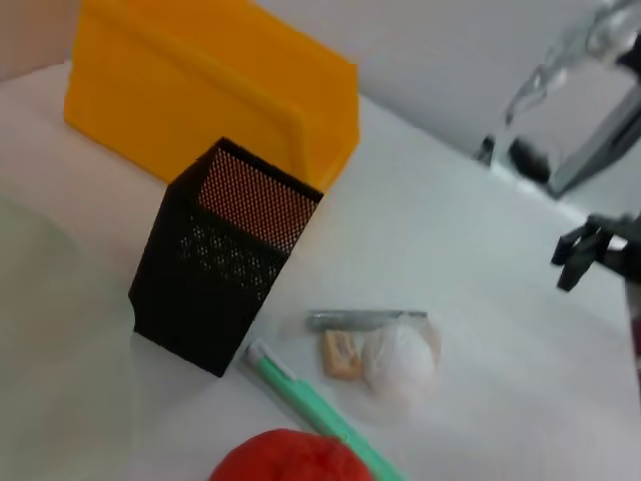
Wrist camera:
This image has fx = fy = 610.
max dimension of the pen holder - 4.9 in
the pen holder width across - 2.7 in
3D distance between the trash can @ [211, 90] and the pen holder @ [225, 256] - 6.1 in
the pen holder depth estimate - 12.5 in
